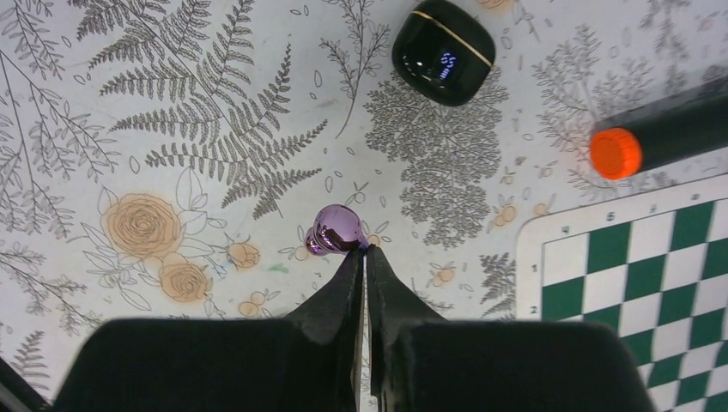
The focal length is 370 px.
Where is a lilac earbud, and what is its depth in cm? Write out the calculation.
Position in the image: (335, 236)
Opposite edges: (326, 207), (339, 253)
Apparent size = sqrt((339 - 326)^2 + (253 - 207)^2) = 48 px
Physical size: about 1.8 cm
Distance from the camera = focal length * physical size / apparent size = 370 * 1.8 / 48 = 13.9 cm
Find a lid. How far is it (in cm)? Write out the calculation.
Position in the image: (615, 145)
Opposite edges: (609, 129), (623, 177)
Apparent size = sqrt((623 - 609)^2 + (177 - 129)^2) = 50 px
Physical size: about 3.2 cm
Distance from the camera = focal length * physical size / apparent size = 370 * 3.2 / 50 = 23.7 cm
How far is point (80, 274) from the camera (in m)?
0.212
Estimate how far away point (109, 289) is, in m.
0.218
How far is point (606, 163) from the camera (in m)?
0.237
